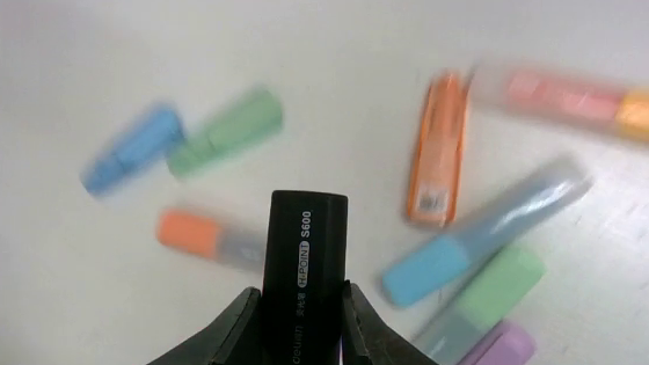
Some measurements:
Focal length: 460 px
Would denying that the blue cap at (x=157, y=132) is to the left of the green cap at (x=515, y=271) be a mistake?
yes
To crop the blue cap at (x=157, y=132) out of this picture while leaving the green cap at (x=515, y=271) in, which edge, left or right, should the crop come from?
left
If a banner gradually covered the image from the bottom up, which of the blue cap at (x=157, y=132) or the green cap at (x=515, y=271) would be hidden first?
the green cap
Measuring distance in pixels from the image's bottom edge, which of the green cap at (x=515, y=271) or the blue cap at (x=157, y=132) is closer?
the green cap
